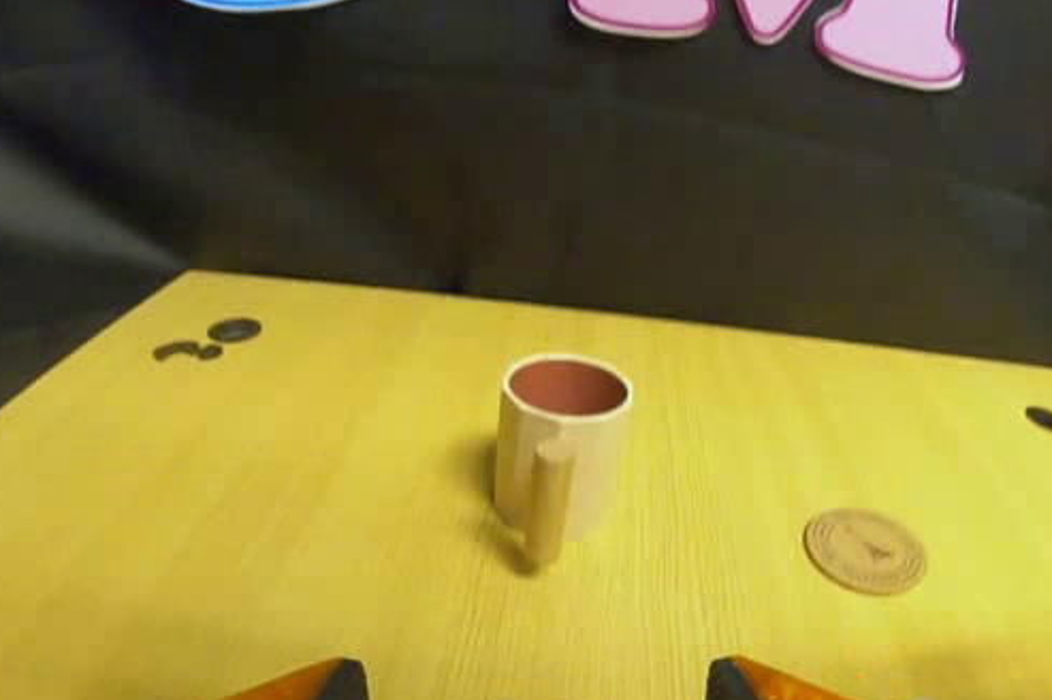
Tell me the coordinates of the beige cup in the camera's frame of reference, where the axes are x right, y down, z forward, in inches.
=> (0.2, 1.7, 13.5)
